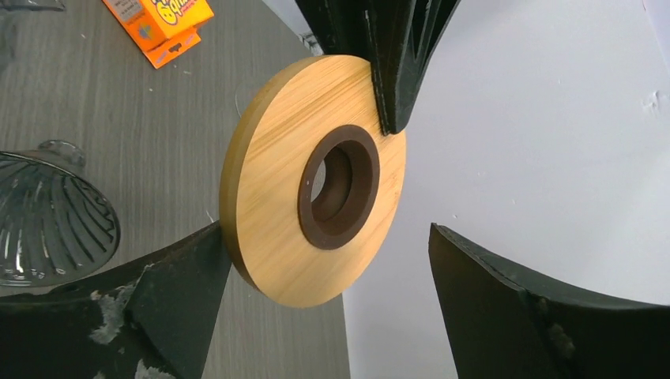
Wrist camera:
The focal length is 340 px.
d(the surface at <196, 178>, the surface at <428, 161>):
44 centimetres
the surface at <459, 245> observed depth:
11 centimetres
depth of the surface at <13, 211>:
23 centimetres
